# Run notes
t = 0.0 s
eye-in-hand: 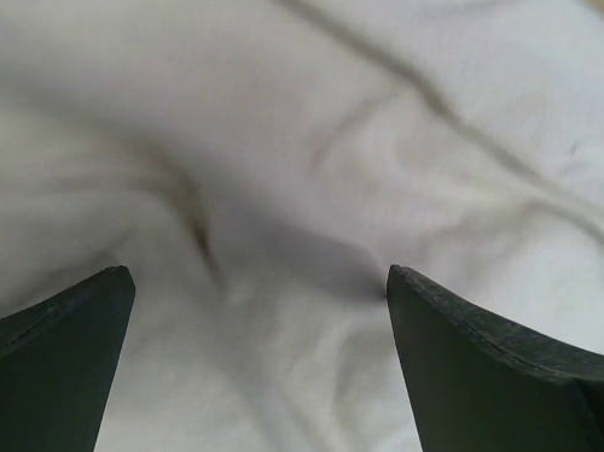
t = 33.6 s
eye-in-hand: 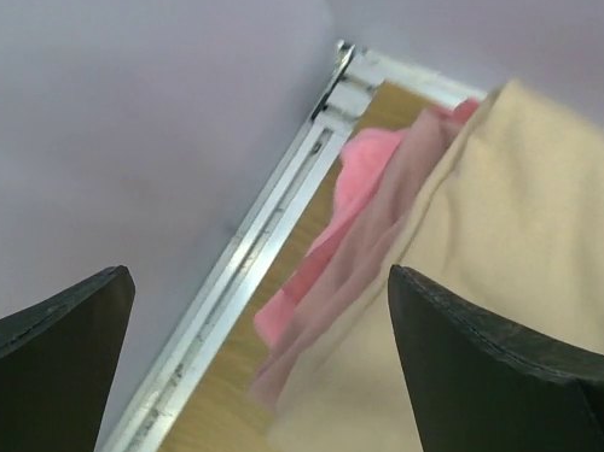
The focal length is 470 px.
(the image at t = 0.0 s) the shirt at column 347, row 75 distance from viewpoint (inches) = 6.4
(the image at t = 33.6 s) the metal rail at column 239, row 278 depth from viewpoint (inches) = 14.3
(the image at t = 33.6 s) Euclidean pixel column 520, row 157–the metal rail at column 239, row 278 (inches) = 8.4
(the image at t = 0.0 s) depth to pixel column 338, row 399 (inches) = 8.0
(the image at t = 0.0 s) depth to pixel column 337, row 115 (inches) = 6.6
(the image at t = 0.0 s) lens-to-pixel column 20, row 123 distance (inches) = 5.4
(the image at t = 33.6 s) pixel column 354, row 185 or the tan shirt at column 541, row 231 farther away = pixel column 354, row 185
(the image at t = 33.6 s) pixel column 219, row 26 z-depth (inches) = 10.6
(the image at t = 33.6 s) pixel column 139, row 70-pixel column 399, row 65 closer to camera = pixel column 139, row 70
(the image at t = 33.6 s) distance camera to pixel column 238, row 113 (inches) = 13.0
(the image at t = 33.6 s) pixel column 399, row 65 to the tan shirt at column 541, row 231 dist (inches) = 7.3
